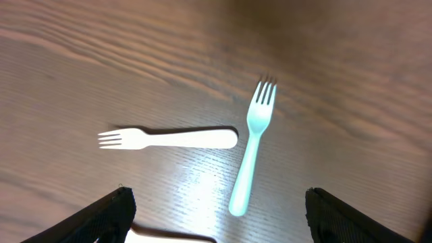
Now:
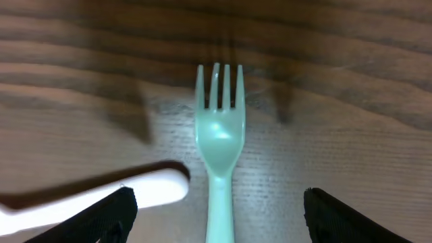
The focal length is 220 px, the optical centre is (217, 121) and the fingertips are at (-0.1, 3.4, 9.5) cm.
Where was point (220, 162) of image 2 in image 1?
[257, 127]
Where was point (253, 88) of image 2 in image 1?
[278, 99]
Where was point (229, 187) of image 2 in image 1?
[258, 140]
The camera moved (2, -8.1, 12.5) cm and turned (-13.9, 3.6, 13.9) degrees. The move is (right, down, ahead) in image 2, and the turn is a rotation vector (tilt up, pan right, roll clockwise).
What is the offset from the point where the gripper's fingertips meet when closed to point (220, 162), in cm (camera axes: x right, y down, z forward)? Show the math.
In image 1: (257, 127)
Lens distortion: small
With the camera's turn undone = (257, 127) rotated by (13.9, -3.6, -13.9) degrees = (238, 65)
Disparity in y = 65 - 162 = -97 px
Pixels from centre = 65 - 121 = -56 px
Depth = (focal length · move down - pixels from centre · move ahead) / disparity = (220 · (-8.1) - (-56) · 12.5) / (-97) = (-1782 - (-700)) / (-97) = -1082 / (-97) = 11.2 cm
Right of the camera = (x - centre x) · depth / focal length = (220 - 217) · 11.2 / 220 = 0.2 cm
Down from the camera = (y - centre y) · depth / focal length = (162 - 121) · 11.2 / 220 = 2.1 cm
From the fingertips = (right, down, depth) - fingertips = (0.2, 2.1, 11.2) - (-0.1, 3.4, 9.5) = (0.3, -1.3, 1.7) cm
Would closing now pinch that exact spot? no
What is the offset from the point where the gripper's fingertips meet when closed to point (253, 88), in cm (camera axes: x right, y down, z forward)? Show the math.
In image 1: (278, 99)
Lens distortion: small
With the camera's turn undone = (278, 99) rotated by (13.9, -3.6, -13.9) degrees = (253, 30)
Disparity in y = 30 - 88 = -58 px
Pixels from centre = 30 - 121 = -91 px
Depth = (focal length · move down - pixels from centre · move ahead) / disparity = (220 · (-8.1) - (-91) · 12.5) / (-58) = (-1782 - (-1137.5)) / (-58) = -644.5 / (-58) = 11.1 cm
Right of the camera = (x - centre x) · depth / focal length = (253 - 217) · 11.1 / 220 = 1.8 cm
Down from the camera = (y - centre y) · depth / focal length = (88 - 121) · 11.1 / 220 = -1.7 cm
From the fingertips = (right, down, depth) - fingertips = (1.8, -1.7, 11.1) - (-0.1, 3.4, 9.5) = (1.9, -5.1, 1.6) cm
Would closing now pinch that exact spot? no
